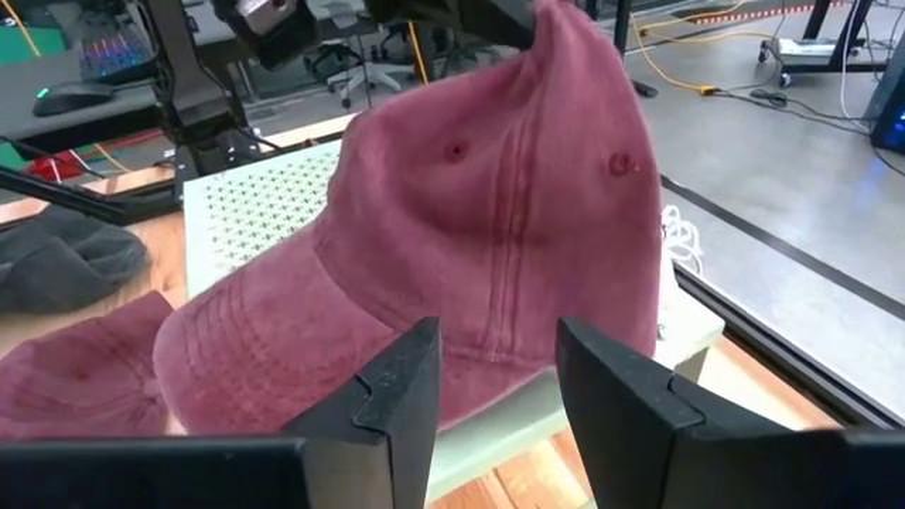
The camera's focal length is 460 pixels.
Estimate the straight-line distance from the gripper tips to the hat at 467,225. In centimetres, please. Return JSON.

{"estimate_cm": 6.9}

